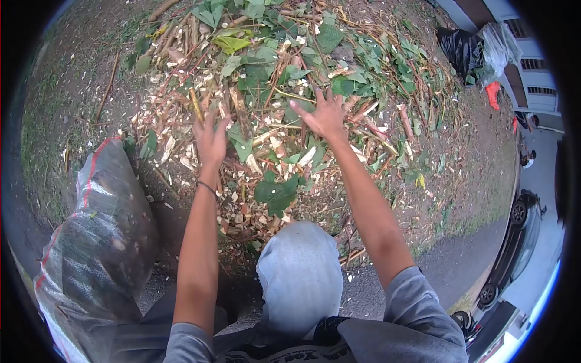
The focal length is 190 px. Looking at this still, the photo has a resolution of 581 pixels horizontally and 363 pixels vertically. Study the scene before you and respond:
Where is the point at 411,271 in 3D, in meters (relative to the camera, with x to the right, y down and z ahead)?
(0.187, 0.131, 0.206)

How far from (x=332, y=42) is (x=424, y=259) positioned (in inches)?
44.64

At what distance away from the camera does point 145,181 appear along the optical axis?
1.485 ft

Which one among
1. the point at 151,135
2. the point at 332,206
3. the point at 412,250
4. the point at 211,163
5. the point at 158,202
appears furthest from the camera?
the point at 412,250

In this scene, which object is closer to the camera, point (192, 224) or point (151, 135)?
point (192, 224)

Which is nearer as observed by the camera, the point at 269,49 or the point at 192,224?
the point at 192,224

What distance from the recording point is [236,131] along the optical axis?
1.443 feet

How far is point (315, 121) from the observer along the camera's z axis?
0.400 m

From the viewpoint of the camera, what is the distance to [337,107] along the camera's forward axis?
0.416m

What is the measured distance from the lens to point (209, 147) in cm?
38.0

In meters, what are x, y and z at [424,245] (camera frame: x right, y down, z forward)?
(0.746, 0.338, 0.754)

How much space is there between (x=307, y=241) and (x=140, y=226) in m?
0.347

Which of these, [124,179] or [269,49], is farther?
[269,49]

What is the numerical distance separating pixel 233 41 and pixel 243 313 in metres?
0.920

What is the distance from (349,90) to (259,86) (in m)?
0.263

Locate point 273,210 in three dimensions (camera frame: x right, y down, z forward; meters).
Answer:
(-0.032, 0.075, 0.497)

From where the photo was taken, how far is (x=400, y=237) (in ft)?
0.853

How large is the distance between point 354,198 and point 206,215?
0.280m

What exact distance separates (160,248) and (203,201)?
356 mm

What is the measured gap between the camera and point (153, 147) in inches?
17.28

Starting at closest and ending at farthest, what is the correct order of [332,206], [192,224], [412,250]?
1. [192,224]
2. [332,206]
3. [412,250]

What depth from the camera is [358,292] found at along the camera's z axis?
0.686 meters

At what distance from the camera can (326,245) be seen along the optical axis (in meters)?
0.286
